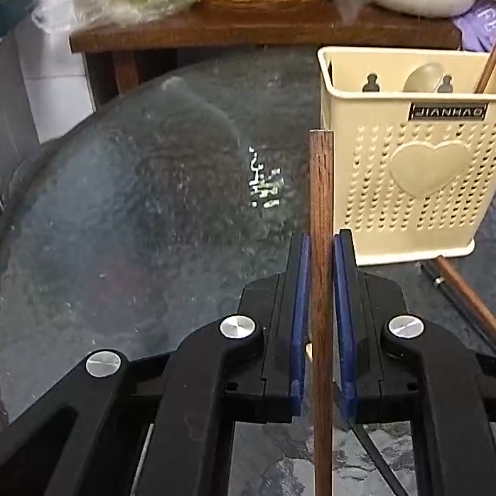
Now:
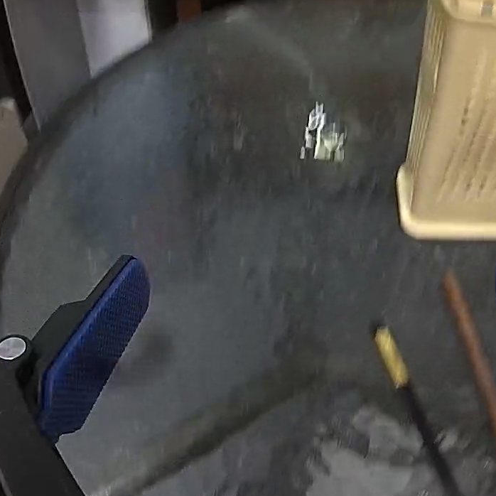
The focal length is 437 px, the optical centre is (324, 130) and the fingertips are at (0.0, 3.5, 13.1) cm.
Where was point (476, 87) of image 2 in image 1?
[360, 145]
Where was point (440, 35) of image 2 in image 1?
[327, 107]
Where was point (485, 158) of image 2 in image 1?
[379, 198]
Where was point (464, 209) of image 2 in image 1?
[369, 242]
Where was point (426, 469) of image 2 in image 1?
[377, 475]
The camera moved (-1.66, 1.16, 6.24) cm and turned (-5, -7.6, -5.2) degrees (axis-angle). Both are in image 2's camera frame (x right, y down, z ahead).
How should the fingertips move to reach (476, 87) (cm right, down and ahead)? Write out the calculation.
In image 1: (360, 145)
Lens distortion: too large to triangulate
Depth ≈ 20.4 cm
Right of the camera ≈ 7.4 cm
Down from the camera ≈ -2.1 cm
From the fingertips = (right, down, depth) − fingertips = (7.4, -2.1, 20.4) − (0.0, 3.5, 13.1) = (7.4, -5.6, 7.3) cm
Between the fingers? no
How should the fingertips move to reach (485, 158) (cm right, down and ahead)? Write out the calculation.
In image 1: (379, 198)
Lens distortion: too large to triangulate
Depth ≈ 23.2 cm
Right of the camera ≈ 9.0 cm
Down from the camera ≈ 1.5 cm
From the fingertips = (right, down, depth) − fingertips = (9.0, 1.5, 23.2) − (0.0, 3.5, 13.1) = (9.0, -2.0, 10.1) cm
Between the fingers? no
